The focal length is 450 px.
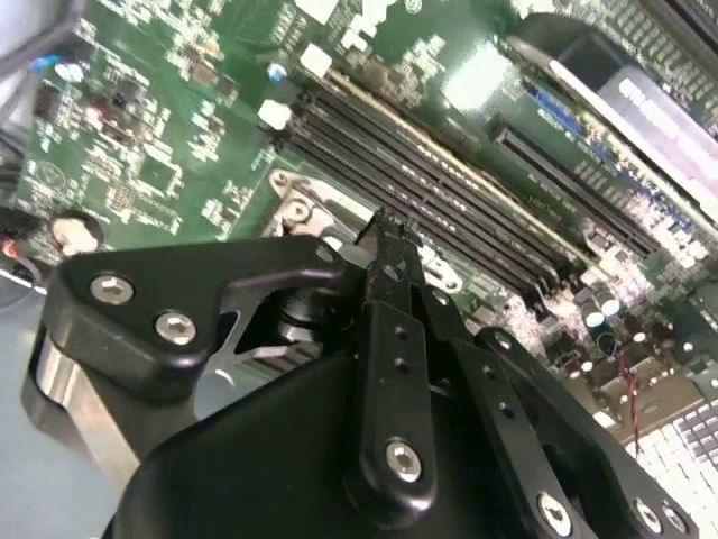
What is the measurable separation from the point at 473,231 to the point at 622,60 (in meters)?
0.105

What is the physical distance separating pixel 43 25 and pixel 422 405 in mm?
200

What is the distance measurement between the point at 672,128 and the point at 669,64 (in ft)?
0.255

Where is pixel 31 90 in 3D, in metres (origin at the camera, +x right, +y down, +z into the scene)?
(-0.131, -0.072, 0.178)

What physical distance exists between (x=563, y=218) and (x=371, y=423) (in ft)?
0.523

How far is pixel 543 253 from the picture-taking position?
19.8 cm

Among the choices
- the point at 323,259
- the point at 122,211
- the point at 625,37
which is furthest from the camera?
the point at 122,211

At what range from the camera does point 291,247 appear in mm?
105

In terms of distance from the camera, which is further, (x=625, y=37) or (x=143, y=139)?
(x=143, y=139)

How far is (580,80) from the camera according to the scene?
96 millimetres

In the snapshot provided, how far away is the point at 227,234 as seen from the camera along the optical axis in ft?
0.675

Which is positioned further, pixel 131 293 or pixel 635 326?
pixel 635 326

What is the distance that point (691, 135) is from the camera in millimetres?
101

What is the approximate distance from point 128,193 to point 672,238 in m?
0.241

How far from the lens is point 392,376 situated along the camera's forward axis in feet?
0.256

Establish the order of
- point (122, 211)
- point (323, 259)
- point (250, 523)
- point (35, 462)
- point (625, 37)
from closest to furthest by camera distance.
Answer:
point (250, 523)
point (323, 259)
point (625, 37)
point (122, 211)
point (35, 462)

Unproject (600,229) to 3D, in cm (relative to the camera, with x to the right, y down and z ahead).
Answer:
(10.5, -1.6, 19.1)

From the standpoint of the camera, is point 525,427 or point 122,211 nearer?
point 525,427

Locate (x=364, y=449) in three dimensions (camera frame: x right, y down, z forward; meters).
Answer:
(0.001, 0.025, 0.061)

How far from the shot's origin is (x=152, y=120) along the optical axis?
17.6 cm

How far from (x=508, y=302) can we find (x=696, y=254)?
84 mm

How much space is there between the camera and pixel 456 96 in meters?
0.165

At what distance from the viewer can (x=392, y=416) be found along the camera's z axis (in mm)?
69
